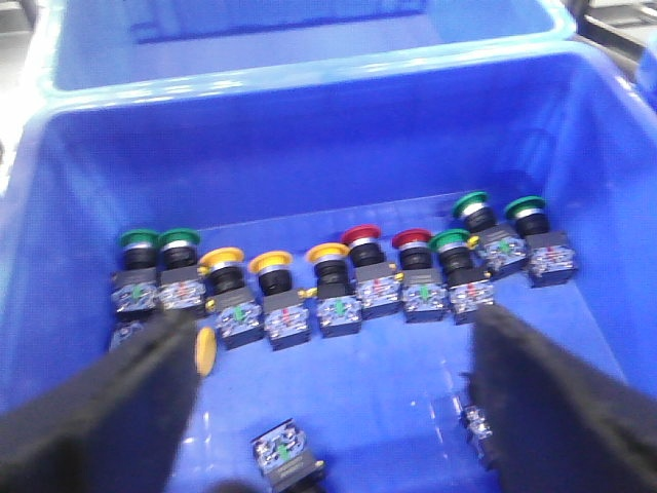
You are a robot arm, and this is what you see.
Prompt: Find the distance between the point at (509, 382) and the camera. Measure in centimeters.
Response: 9.6

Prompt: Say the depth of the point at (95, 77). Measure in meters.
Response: 0.480

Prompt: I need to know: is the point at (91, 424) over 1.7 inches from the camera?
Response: yes

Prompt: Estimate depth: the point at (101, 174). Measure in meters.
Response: 0.399

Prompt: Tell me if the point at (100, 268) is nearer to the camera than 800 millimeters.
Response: yes

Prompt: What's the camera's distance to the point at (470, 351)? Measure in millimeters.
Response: 415

